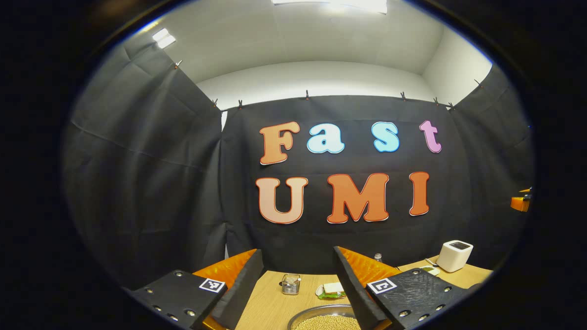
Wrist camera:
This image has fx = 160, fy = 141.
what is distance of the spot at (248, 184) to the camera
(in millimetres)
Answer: around 978 mm
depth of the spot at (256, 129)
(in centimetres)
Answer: around 109.1 cm
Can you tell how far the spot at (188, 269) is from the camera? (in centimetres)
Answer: around 49.1 cm
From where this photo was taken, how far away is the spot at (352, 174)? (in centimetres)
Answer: around 81.7 cm
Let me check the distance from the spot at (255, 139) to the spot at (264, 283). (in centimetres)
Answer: around 101.5 cm
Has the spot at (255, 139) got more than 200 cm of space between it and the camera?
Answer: nope
